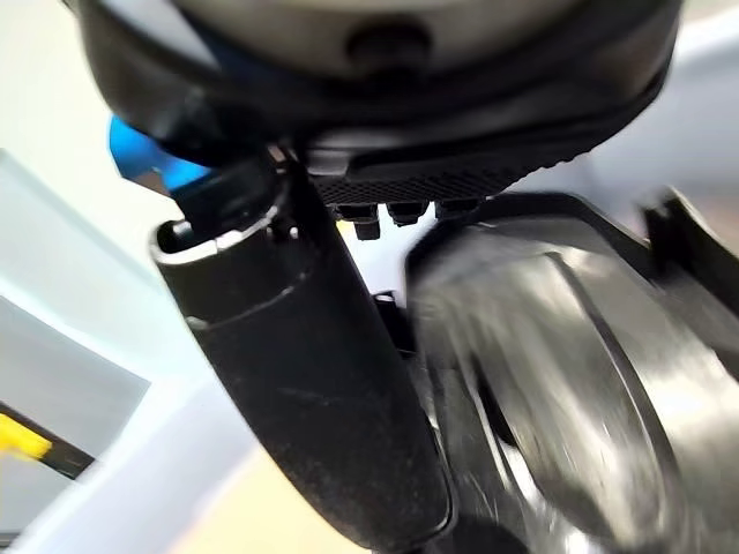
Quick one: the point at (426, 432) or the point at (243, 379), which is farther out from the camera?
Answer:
The more distant is the point at (426, 432).
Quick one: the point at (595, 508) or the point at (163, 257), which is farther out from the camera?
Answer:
The more distant is the point at (595, 508).
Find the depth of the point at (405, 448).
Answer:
I'd say 8.6 cm.
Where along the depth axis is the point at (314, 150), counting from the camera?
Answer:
6.2 cm from the camera.
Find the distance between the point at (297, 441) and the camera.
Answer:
Somewhere near 7.6 cm.
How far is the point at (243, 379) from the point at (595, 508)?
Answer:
Roughly 8.6 cm.
